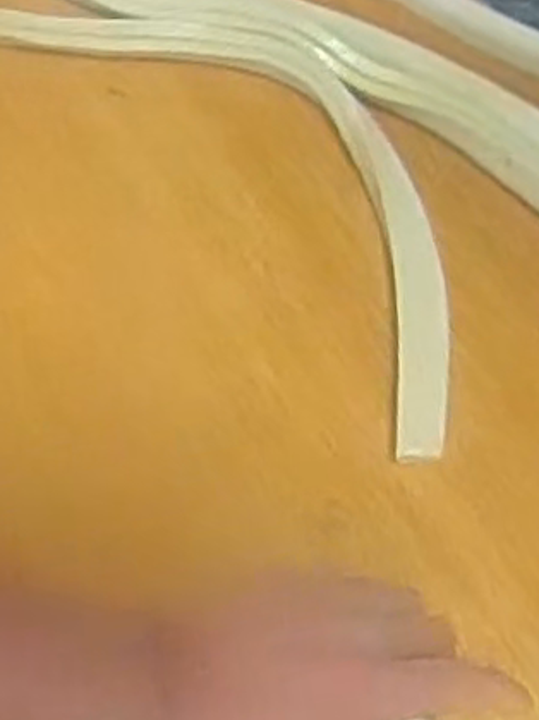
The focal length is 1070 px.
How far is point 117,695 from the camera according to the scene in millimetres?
389

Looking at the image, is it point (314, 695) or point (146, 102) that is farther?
point (146, 102)

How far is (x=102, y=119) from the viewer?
22.37 inches

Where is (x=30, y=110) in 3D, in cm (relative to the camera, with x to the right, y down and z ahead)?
(-13.0, -13.5, 56.7)

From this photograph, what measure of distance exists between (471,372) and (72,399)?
19.1cm

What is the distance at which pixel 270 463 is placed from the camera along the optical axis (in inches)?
19.88

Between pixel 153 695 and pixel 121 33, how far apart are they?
1.147 feet

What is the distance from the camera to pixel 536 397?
0.516 m

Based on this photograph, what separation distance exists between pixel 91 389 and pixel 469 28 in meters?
0.284

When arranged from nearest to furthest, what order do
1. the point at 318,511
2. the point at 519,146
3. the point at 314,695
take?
the point at 314,695
the point at 318,511
the point at 519,146

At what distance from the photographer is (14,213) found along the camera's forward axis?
54.7 centimetres

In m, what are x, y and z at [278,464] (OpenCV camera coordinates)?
(0.004, 0.048, 0.504)

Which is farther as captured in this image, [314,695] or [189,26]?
[189,26]

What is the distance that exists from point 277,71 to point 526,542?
10.64 inches

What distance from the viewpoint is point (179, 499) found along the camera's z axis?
50.4 cm

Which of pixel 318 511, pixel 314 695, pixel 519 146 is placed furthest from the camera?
pixel 519 146

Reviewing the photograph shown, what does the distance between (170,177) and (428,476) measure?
0.202 metres

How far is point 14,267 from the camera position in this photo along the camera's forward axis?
53.7 centimetres

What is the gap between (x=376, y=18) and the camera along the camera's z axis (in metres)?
0.582

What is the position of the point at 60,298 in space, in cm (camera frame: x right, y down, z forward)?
(-10.6, -3.1, 53.7)

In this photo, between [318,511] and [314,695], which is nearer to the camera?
[314,695]

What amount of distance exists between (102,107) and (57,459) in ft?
0.636

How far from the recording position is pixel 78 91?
0.571 metres
